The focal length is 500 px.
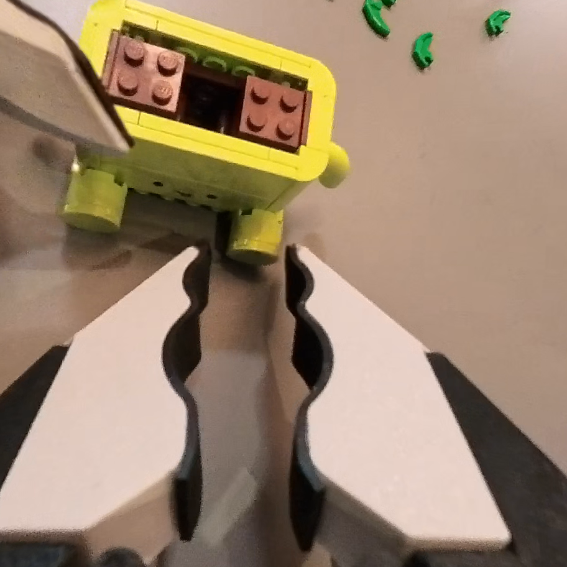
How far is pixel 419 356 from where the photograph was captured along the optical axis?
9.4 centimetres

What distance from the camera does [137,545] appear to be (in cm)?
6.7

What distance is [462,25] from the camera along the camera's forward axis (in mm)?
235

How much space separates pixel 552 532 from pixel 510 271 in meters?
0.150

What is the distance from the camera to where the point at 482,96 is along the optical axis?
0.226 m

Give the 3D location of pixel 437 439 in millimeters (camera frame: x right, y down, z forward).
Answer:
(23, 24, 77)

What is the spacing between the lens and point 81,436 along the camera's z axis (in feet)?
0.242

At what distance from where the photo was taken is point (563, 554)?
6.3 cm

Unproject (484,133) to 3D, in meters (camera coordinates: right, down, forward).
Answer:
(0.083, -0.062, 0.219)

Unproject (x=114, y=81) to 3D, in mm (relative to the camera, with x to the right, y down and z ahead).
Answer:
(-40, -47, 115)

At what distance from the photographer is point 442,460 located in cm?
7.4

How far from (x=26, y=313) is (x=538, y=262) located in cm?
18.8

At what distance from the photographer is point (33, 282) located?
135 millimetres

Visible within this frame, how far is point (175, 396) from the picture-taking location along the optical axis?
8.1 cm
